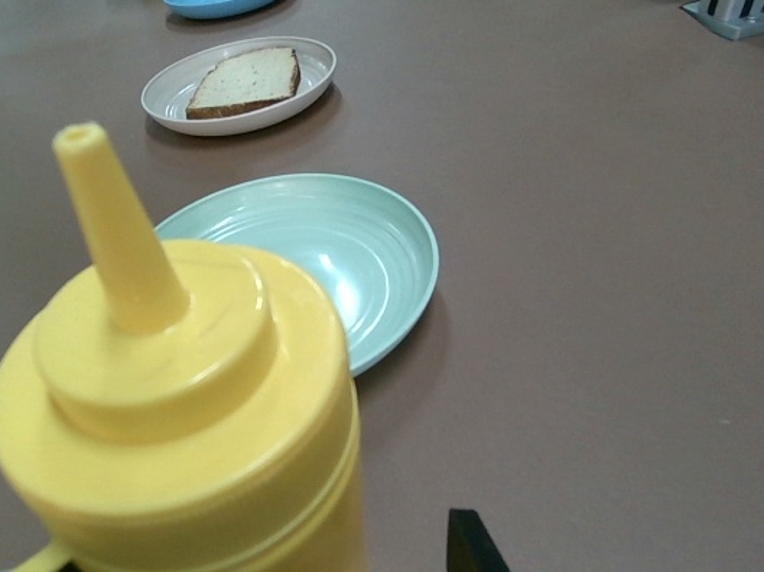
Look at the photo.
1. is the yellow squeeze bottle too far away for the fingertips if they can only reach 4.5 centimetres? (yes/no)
Yes.
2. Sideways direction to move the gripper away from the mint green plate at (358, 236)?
left
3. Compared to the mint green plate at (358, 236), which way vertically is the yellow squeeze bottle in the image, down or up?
down
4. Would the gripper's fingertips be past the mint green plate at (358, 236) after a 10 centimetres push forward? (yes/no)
No.
